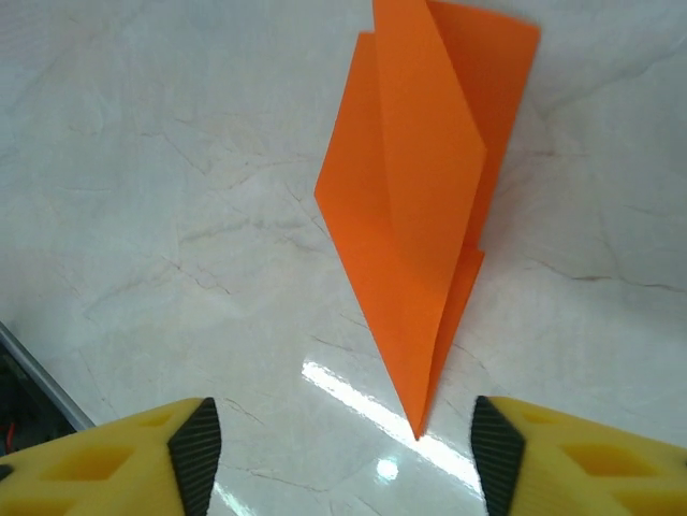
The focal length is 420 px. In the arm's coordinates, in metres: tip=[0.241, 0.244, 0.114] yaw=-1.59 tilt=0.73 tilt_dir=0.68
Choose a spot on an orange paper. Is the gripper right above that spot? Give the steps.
Orange paper: at (437, 77)
Going straight down, the gripper lands at: (468, 353)
Offset right in the picture ≈ 0.001 m
Offset up in the picture ≈ 0.111 m
Picture right, in the arm's axes = (cos(yaw), sin(yaw)) = (cos(-1.59), sin(-1.59)) = (-0.019, -1.000)
Picture up, in the arm's axes = (-sin(yaw), cos(yaw)) = (1.000, -0.019)
Move = offset right × picture right + offset up × picture up = 0.001 × (-0.019, -1.000) + 0.111 × (1.000, -0.019) = (0.111, -0.003) m
New position = tip + move = (0.241, 0.244) + (0.111, -0.003) = (0.352, 0.241) m
Distance to move = √(0.111² + (-0.003)²) = 0.111 m
Lined up (within 0.02 m)? 0.111 ≥ 0.02, so no
